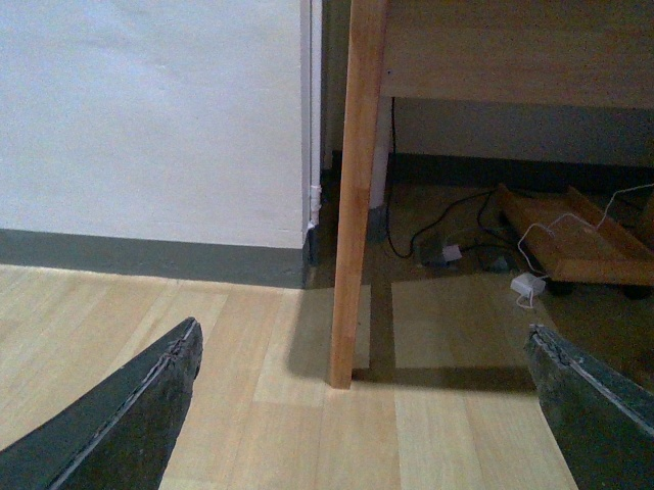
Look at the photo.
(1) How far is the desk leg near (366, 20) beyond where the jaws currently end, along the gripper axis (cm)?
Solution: 40.9 centimetres.
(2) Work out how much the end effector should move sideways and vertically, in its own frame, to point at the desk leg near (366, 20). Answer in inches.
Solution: Right: 1.3 inches / up: 2.6 inches.
